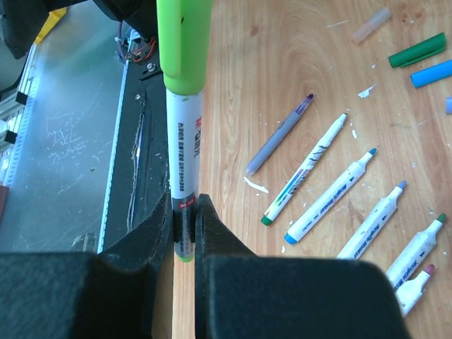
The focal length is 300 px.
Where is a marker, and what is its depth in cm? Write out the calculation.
Pixel: (323, 145)
Endpoints: (264, 223), (346, 114)
Size in the image = √((346 - 264)² + (223 - 114)²) = 136 px
Physical size ≈ 12.8 cm
Depth = focal length × physical size / size in the image = 300 × 12.8 / 136 = 28.2 cm
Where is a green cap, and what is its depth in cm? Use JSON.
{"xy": [435, 44], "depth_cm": 25.3}
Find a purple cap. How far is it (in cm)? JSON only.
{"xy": [447, 99], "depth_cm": 23.6}
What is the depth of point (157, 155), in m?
0.42
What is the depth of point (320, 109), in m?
0.30
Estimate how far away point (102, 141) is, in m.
0.51
